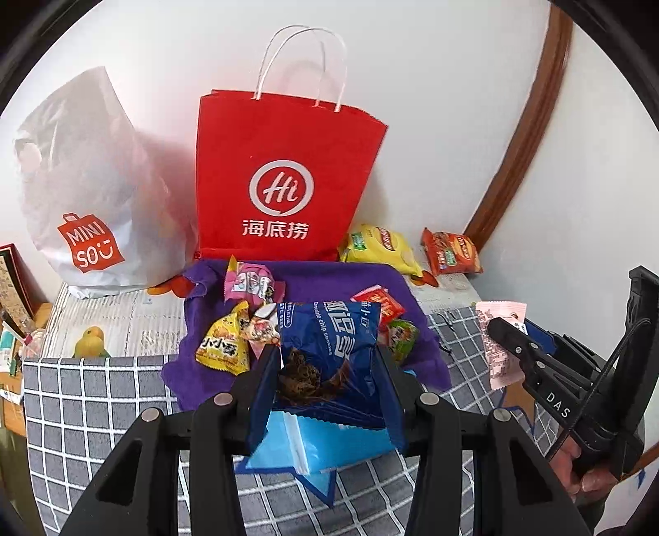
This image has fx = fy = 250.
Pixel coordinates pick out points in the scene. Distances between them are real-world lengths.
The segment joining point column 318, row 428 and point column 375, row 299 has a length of 19.9 cm.
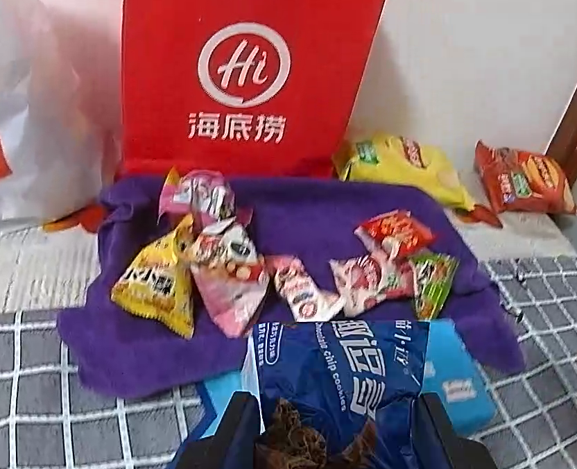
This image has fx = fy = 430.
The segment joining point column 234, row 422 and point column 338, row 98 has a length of 36.3 cm.
